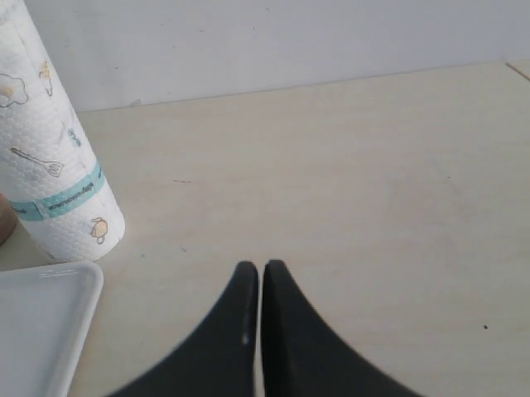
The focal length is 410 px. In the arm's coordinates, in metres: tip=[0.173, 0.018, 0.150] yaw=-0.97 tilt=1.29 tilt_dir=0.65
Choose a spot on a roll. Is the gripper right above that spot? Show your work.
Roll: at (50, 157)
Where the gripper would land: below the picture
Error right in the picture ≈ -0.181 m
Error up in the picture ≈ 0.200 m
Picture right, in the arm's axes = (cos(yaw), sin(yaw)) = (cos(-0.97), sin(-0.97)) = (0.565, -0.825)
Picture up, in the arm's axes = (-sin(yaw), cos(yaw)) = (0.825, 0.565)
Move = error right × picture right + error up × picture up = -0.181 × (0.565, -0.825) + 0.200 × (0.825, 0.565) = (0.063, 0.262) m
New position = tip + move = (0.173, 0.018) + (0.063, 0.262) = (0.236, 0.280) m
Length of the move = √(0.063² + 0.262²) = 0.269 m
Lined up (within 0.02 m)? 0.269 ≥ 0.02, so no
